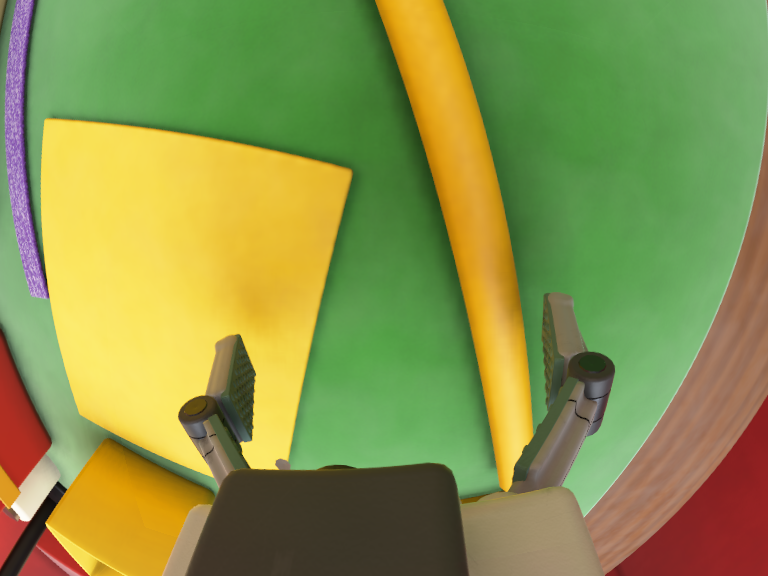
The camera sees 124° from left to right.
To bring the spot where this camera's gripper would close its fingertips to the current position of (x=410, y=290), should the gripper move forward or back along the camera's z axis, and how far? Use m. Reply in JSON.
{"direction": "forward", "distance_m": 0.027}

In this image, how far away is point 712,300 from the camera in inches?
7.06

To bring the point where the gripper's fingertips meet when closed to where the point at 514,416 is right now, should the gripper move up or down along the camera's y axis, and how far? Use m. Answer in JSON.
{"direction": "down", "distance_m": 0.050}

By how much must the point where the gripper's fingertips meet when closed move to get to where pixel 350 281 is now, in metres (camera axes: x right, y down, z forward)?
(-0.020, -0.026, 0.026)

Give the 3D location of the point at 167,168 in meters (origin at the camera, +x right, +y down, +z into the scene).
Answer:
(-0.113, -0.063, 0.154)

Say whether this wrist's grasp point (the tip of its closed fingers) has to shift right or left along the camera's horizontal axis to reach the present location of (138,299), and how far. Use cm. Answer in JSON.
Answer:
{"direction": "left", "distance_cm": 15.7}

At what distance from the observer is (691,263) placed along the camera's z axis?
0.557ft

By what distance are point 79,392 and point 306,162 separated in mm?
294

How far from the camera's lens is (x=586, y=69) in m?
0.133

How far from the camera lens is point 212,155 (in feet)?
0.499

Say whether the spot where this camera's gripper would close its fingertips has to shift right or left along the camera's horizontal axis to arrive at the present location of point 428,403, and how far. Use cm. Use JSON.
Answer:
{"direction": "right", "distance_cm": 2.5}

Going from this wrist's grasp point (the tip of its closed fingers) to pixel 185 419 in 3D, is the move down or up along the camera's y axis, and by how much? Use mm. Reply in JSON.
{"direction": "down", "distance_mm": 22}

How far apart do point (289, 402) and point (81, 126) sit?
22.0 cm

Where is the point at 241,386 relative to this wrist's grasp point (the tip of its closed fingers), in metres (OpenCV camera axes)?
(-0.062, 0.018, -0.023)

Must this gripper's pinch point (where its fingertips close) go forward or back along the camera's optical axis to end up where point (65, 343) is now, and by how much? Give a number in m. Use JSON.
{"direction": "forward", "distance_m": 0.049}

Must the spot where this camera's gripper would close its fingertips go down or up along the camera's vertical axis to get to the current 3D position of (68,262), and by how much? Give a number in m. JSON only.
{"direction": "up", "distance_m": 0.040}

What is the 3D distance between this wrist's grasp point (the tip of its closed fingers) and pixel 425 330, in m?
0.041

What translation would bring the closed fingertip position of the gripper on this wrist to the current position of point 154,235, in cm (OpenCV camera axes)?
(-13.2, -5.2, 1.2)

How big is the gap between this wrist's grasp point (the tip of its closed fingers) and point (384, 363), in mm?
50

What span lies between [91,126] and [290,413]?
221mm
